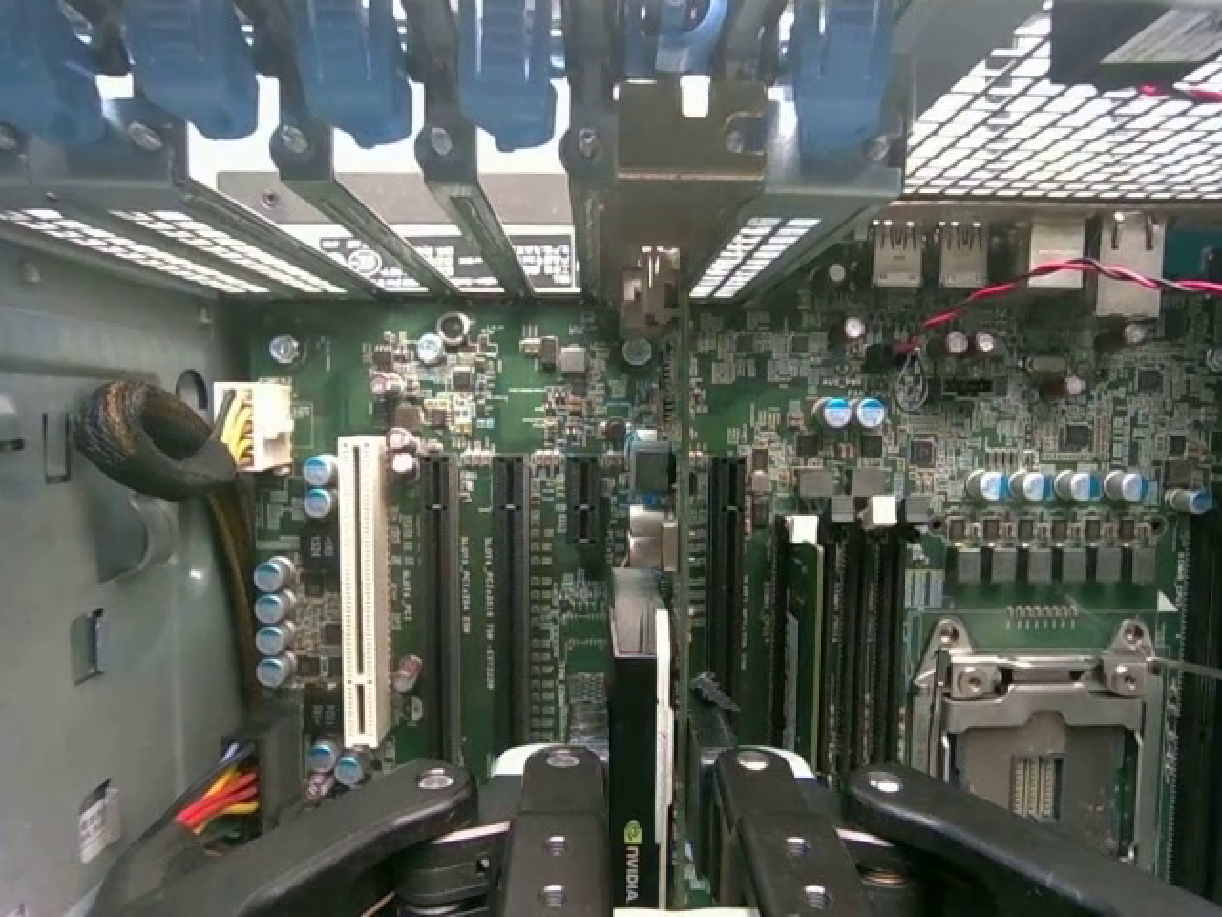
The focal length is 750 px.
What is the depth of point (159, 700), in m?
0.183
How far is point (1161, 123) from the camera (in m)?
0.131
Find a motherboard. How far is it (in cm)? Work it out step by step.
Pixel: (905, 533)
Edge pixels: (256, 490), (1190, 574)
Size in the image = √((1190 − 256)² + (574 − 490)²) = 938 px
Actual size ≈ 27.6 cm
Depth = focal length × actual size / size in the image = 750 × 27.6 / 938 = 22.1 cm
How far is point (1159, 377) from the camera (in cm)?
21.8
